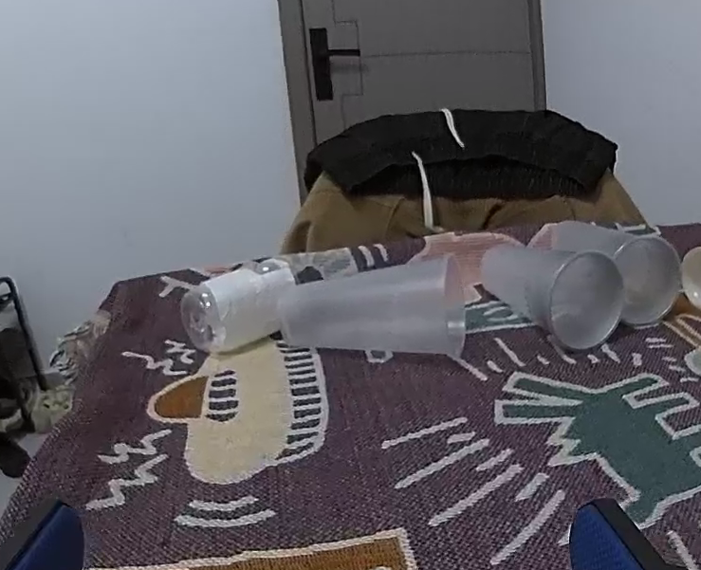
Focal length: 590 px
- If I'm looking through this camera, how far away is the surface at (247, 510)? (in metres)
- 0.326 m.
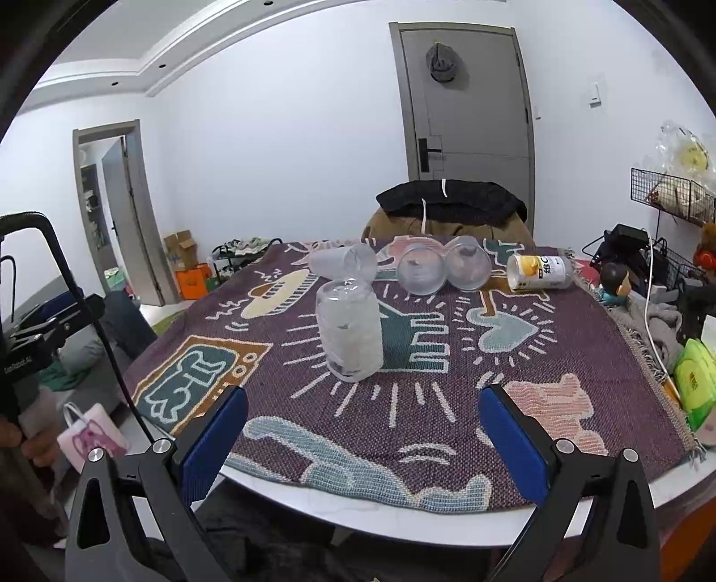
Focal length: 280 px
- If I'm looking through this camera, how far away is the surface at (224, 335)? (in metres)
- 0.432 m.
